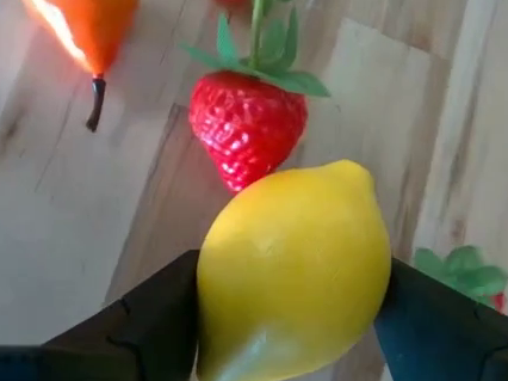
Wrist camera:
Suppose a straight sweep across the picture passes the strawberry seen at column 247, row 126 and then the orange pear. Does it end on the right or left side? Answer: left
A horizontal scan of the image sees the orange pear before the yellow lemon. At which edge, left or right, does the scan finish? Answer: right
